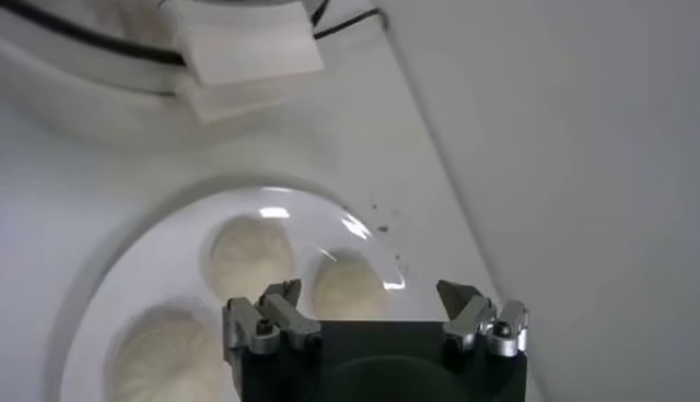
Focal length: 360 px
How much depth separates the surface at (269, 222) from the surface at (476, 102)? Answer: Around 0.142 meters
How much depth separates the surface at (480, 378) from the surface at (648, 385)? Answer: Around 0.286 meters
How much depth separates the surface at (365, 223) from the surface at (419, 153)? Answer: Around 0.069 meters
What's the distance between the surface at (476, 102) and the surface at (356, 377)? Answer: Around 0.440 meters
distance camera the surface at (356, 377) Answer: Around 0.129 meters
